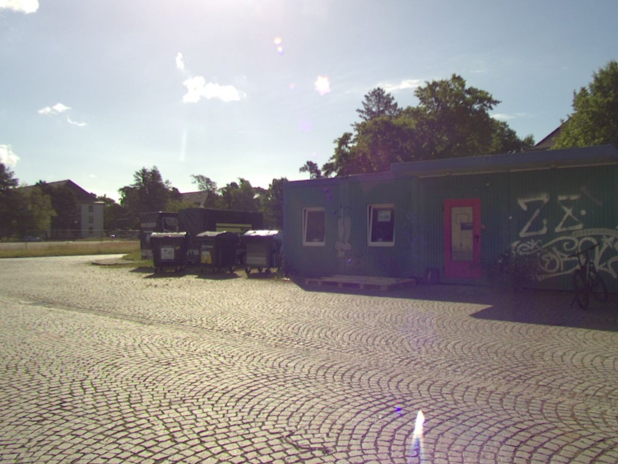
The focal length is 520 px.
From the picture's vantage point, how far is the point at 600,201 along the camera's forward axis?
11.0 m

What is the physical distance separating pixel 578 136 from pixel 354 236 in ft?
79.4

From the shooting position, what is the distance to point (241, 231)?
900 inches

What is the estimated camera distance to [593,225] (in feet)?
36.6

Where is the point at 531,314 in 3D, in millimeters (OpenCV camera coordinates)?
(4004, 1440, 9164)

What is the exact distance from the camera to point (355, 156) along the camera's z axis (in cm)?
4001

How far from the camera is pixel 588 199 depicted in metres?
11.2

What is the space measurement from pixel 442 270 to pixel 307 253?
15.0 feet

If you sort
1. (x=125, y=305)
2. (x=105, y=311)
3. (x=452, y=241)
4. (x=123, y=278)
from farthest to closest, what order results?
(x=123, y=278), (x=452, y=241), (x=125, y=305), (x=105, y=311)

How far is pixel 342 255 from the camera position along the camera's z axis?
15.4 meters

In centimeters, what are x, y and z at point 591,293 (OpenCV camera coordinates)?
(506, 106, 906)

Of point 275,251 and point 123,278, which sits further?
point 123,278

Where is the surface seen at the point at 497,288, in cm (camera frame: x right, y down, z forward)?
(460, 132, 1243)

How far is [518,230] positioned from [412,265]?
300 centimetres

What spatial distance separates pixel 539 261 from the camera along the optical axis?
1184 centimetres

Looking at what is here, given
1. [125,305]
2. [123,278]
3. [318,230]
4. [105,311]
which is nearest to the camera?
[105,311]

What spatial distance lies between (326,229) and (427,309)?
830 cm

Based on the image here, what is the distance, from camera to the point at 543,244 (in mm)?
11828

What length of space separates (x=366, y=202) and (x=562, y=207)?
5279mm

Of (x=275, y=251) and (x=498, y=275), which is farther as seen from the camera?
(x=275, y=251)

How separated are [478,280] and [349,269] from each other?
12.9ft

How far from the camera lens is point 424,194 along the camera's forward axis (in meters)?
13.7
